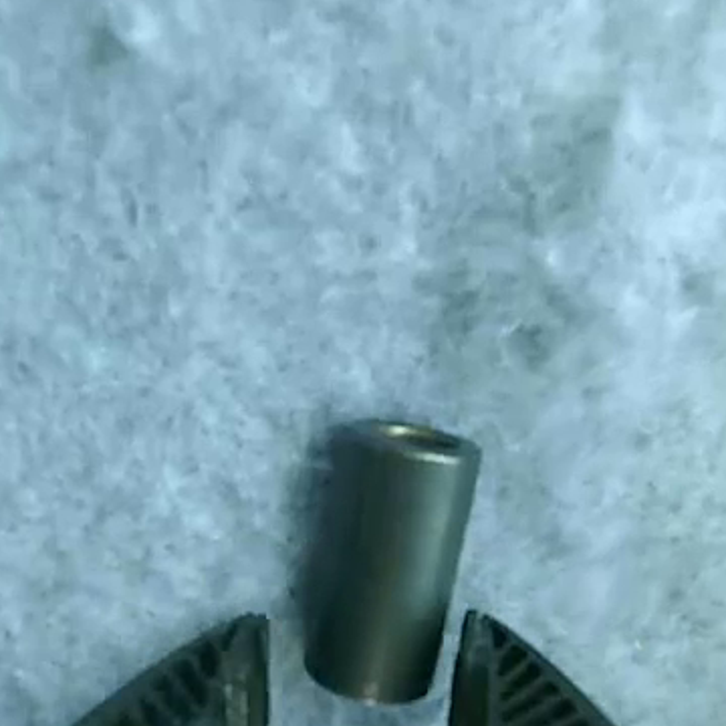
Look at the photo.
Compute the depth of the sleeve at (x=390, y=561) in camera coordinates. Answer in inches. Depth: 4.5 in.
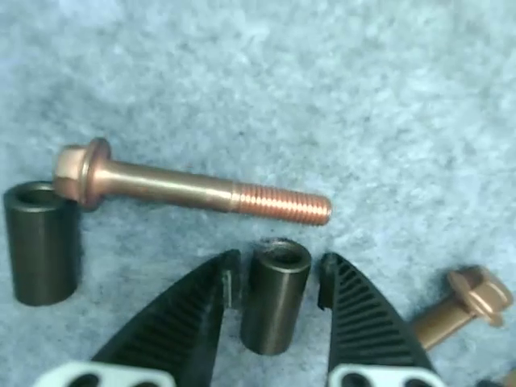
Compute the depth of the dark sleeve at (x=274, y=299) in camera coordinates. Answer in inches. Depth: 4.2 in.
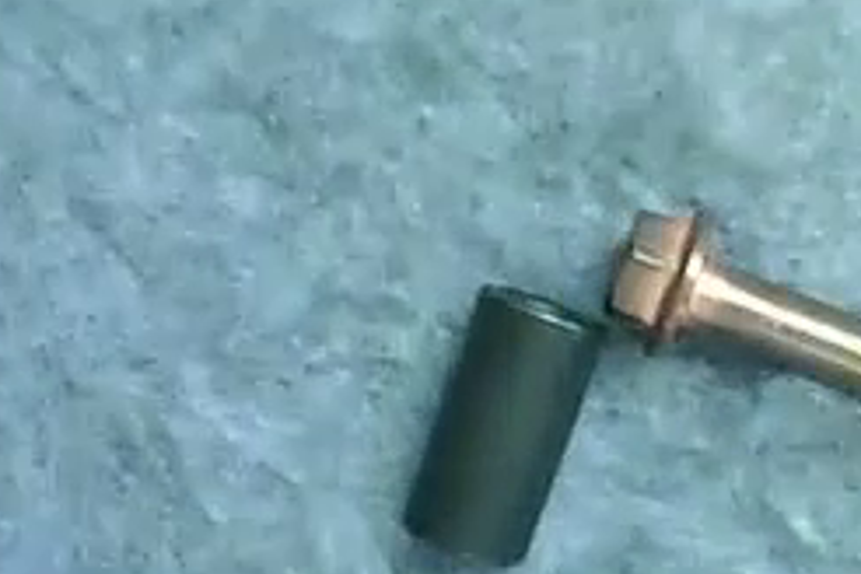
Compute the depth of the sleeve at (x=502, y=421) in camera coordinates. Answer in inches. Depth: 8.1 in.
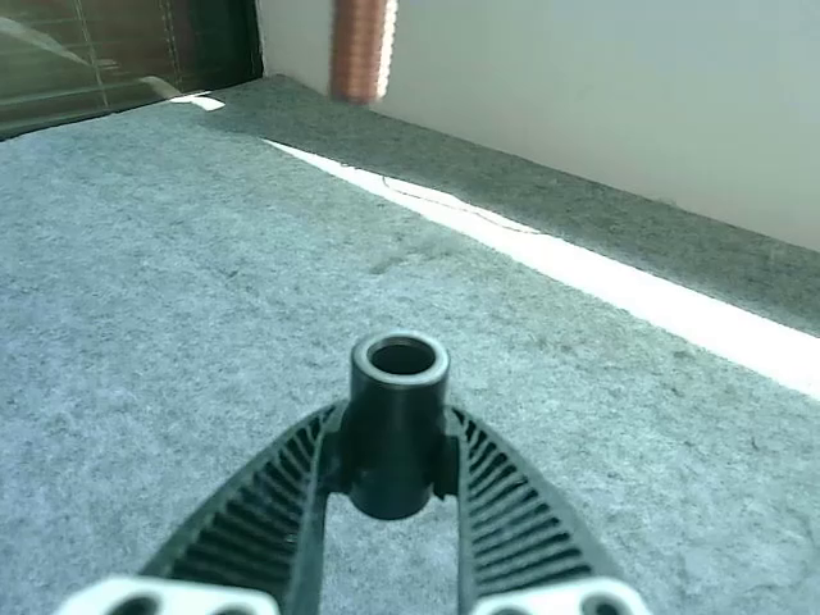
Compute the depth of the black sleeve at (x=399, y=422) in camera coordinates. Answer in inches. Depth: 4.3 in.
